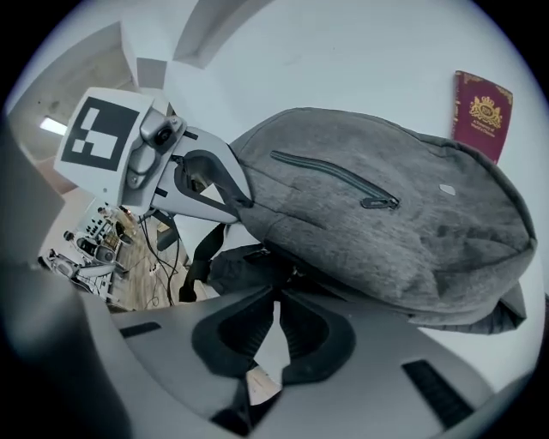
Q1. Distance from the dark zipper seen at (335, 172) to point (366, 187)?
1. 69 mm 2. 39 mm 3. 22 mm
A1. 2

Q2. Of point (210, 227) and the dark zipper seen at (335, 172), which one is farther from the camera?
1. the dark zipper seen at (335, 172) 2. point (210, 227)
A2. 2

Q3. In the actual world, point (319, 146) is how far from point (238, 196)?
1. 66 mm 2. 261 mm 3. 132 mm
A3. 3

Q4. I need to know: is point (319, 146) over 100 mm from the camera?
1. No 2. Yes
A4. 2

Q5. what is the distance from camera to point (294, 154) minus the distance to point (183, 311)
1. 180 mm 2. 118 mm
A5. 2

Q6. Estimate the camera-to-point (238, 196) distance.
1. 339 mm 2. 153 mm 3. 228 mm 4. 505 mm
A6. 2

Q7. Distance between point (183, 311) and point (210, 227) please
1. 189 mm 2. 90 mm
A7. 1

